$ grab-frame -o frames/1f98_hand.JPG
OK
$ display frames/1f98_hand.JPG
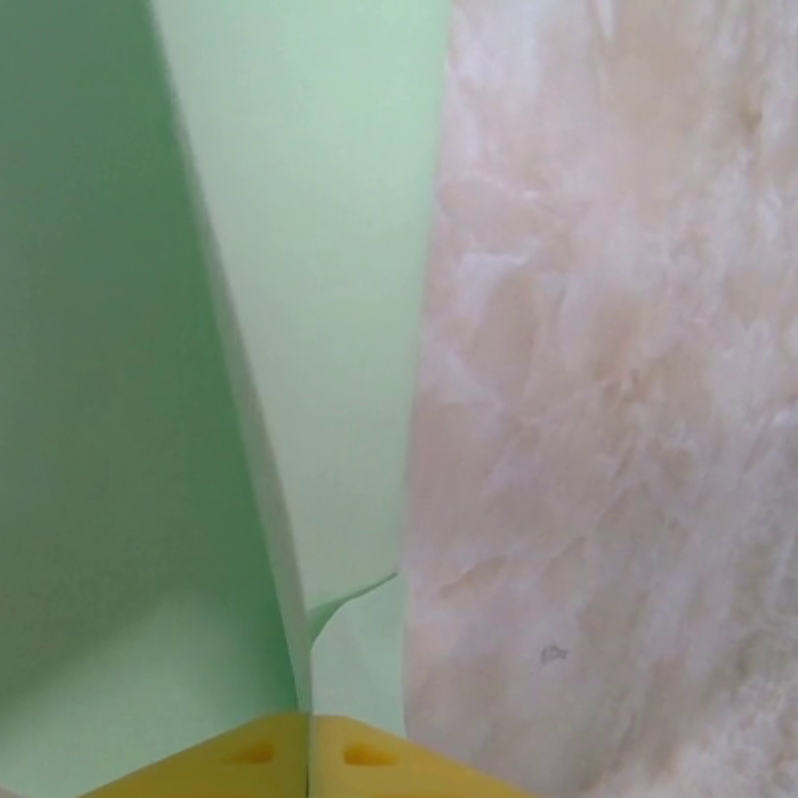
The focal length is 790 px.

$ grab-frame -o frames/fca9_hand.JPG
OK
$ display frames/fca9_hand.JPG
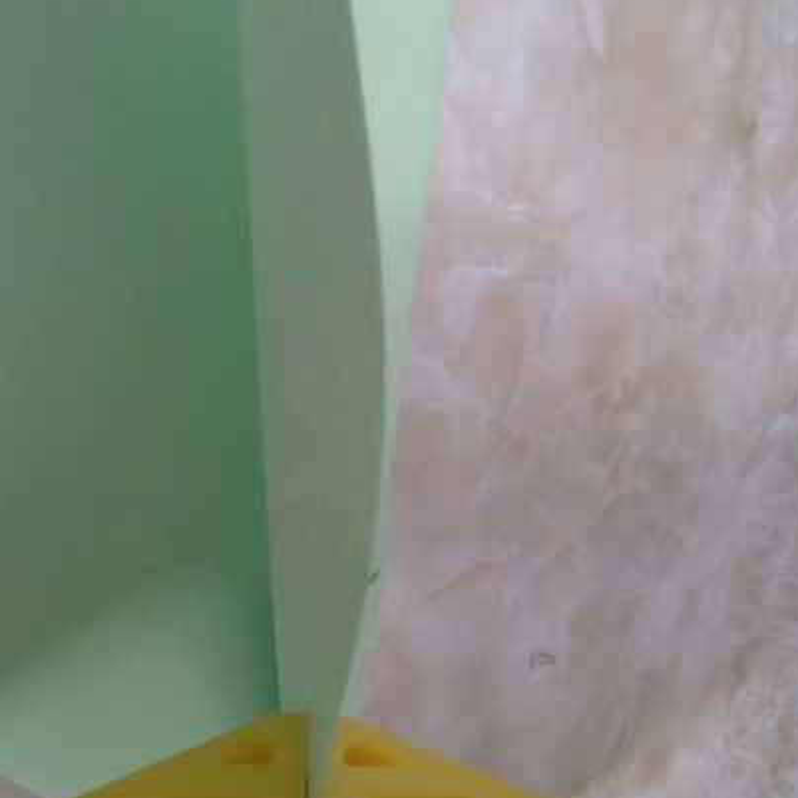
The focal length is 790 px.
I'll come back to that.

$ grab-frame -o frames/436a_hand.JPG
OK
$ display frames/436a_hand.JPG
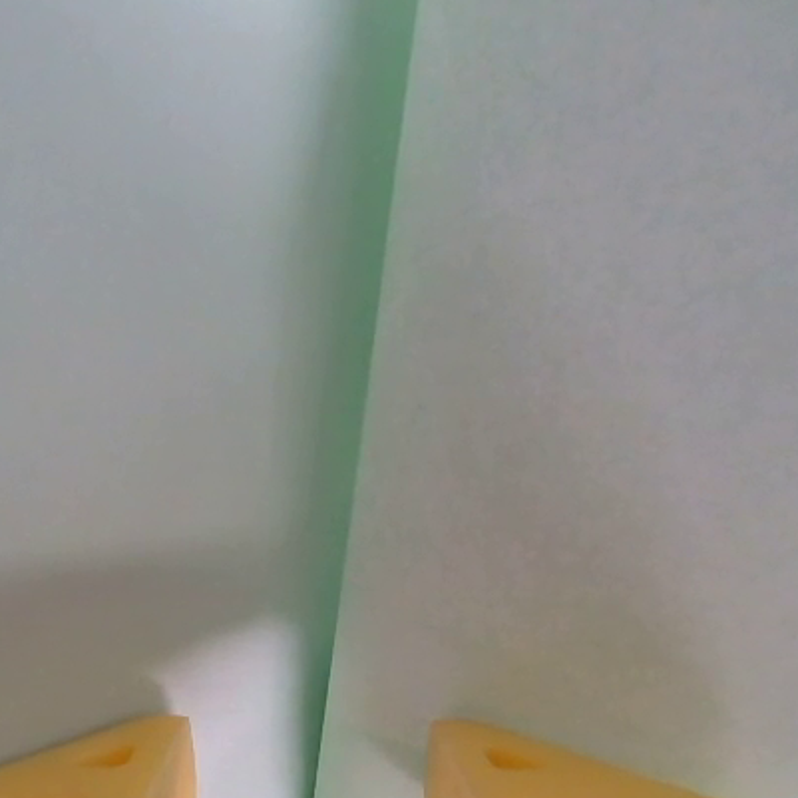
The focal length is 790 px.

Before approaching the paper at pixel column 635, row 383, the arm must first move 31 mm to the right and 46 mm up.
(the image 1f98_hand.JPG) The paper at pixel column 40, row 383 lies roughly 55 mm from the fingertips.
